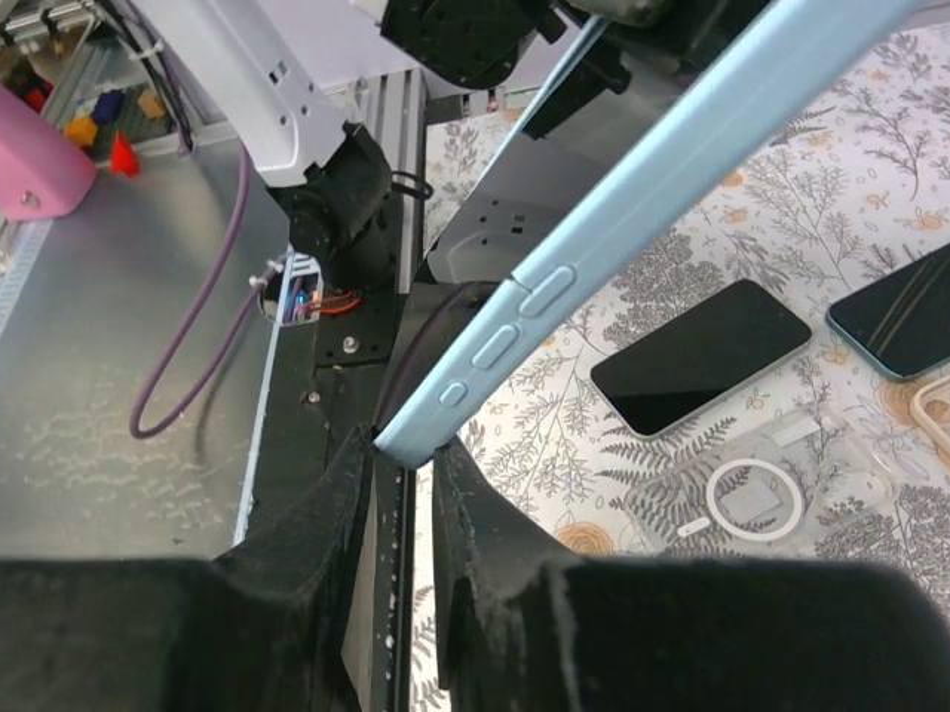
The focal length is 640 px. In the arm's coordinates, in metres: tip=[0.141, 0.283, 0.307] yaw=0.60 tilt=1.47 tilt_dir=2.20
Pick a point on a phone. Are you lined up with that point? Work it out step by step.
Phone: at (734, 337)
Where the gripper would land if it went straight down: (539, 658)
Gap right in the picture ≈ 0.162 m
Gap up in the picture ≈ 0.204 m
Picture right, in the arm's axes = (cos(yaw), sin(yaw)) = (cos(0.60), sin(0.60)) = (0.825, 0.565)
Picture up, in the arm's axes = (-sin(yaw), cos(yaw)) = (-0.565, 0.825)
Move = gap right × picture right + gap up × picture up = 0.162 × (0.825, 0.565) + 0.204 × (-0.565, 0.825) = (0.018, 0.260) m
Target = tip + move = (0.141, 0.283) + (0.018, 0.260) = (0.159, 0.543) m
Length of the move = √(0.018² + 0.260²) = 0.261 m
Lined up (within 0.02 m)? 0.261 ≥ 0.02, so no
